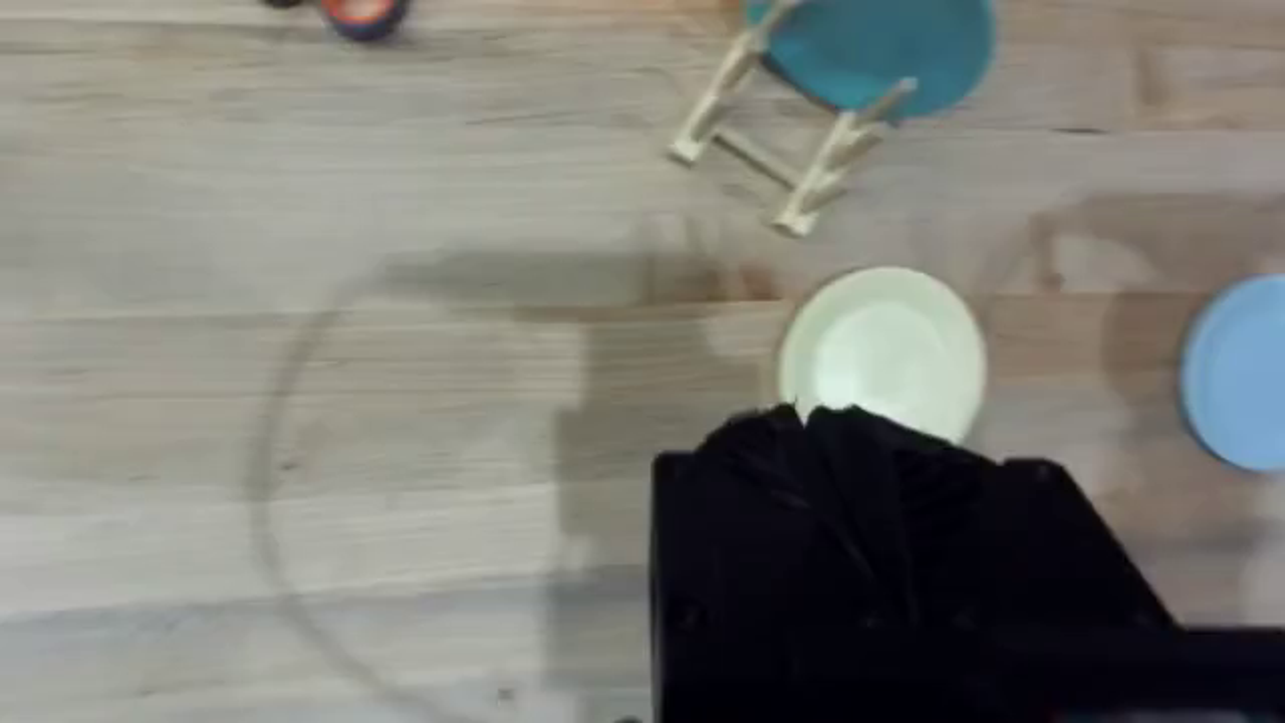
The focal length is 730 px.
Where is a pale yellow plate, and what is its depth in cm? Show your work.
Location: (882, 356)
Endpoints: (785, 332), (987, 364)
Apparent span = √((987 − 785)² + (364 − 332)²) = 205 px
True span ≈ 11.4 cm
Depth = focal length × true span / apparent span = 730 × 11.4 / 205 = 40.6 cm
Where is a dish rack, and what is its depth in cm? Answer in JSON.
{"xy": [820, 185], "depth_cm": 37.7}
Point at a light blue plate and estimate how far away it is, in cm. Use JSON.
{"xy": [1241, 376], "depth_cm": 42.2}
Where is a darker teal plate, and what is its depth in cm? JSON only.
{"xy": [880, 47], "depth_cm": 33.2}
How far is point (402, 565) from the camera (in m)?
0.370
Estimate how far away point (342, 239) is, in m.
0.360
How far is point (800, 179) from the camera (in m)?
0.382
